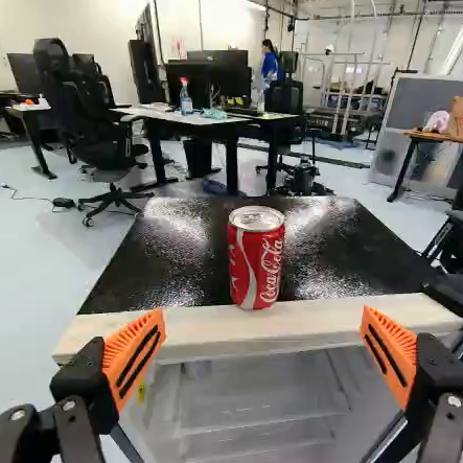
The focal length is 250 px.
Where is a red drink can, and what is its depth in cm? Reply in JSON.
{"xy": [256, 265], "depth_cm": 24.6}
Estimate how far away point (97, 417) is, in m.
0.11
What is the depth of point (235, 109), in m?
2.11
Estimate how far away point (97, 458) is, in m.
0.08
